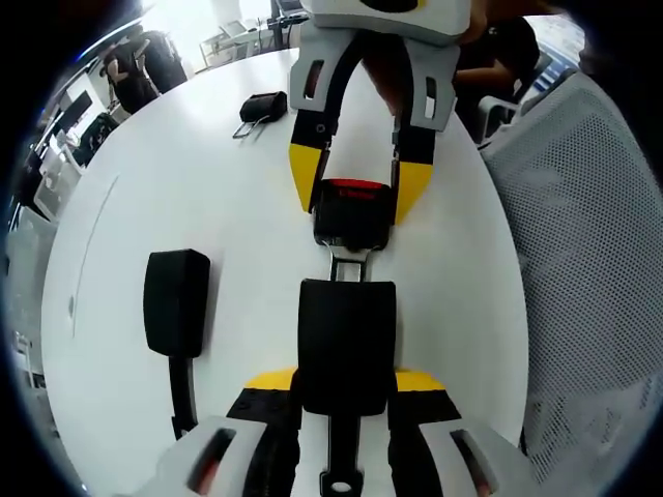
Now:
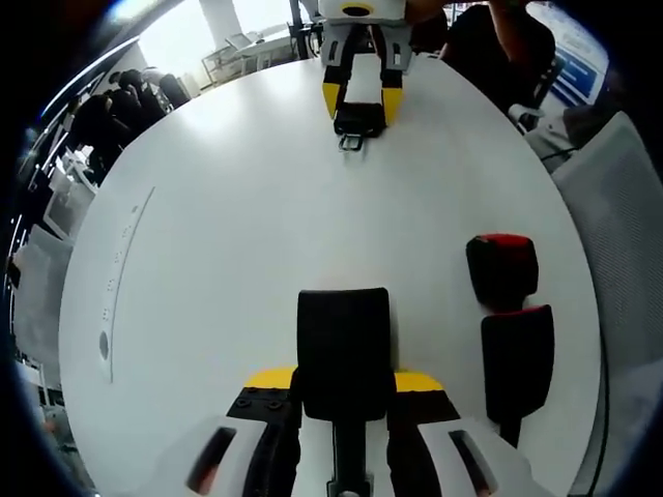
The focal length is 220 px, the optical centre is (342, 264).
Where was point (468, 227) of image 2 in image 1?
hidden
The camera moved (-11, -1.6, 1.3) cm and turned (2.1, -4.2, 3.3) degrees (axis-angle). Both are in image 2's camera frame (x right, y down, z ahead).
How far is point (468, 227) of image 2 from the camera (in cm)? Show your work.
In image 1: hidden, so can't triangulate
Depth by eye ≈ 15.5 cm
